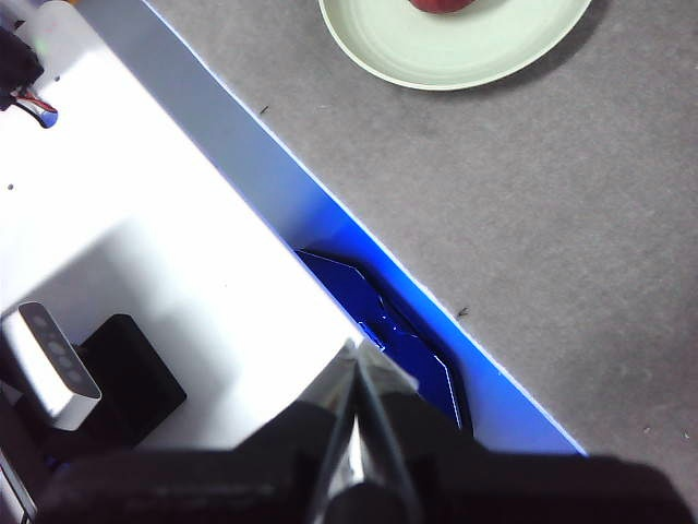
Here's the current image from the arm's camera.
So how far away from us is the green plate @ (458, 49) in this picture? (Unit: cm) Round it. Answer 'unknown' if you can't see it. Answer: 36
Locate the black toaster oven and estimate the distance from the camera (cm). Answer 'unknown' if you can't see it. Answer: unknown
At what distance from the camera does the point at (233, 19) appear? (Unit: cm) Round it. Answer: 41
